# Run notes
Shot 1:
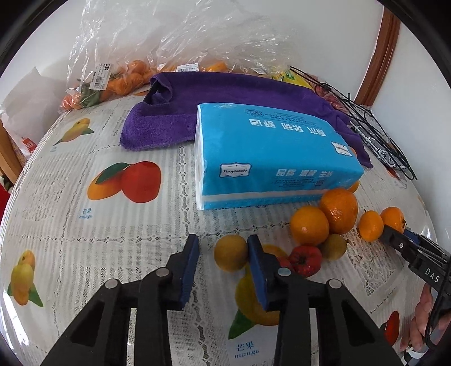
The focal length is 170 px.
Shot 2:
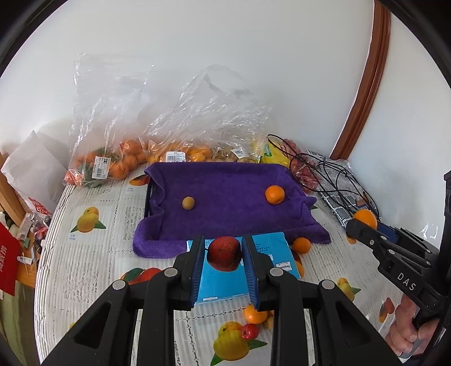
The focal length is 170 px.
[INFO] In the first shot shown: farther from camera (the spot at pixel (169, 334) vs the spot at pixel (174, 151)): The spot at pixel (174, 151).
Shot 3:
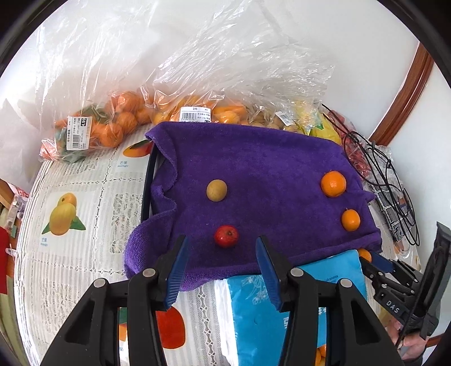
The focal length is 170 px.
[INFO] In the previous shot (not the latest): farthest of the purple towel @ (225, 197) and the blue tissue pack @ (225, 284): The purple towel.
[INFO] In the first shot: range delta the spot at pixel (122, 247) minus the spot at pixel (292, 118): -0.027 metres.
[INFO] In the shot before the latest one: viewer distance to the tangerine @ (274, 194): 0.362 metres.
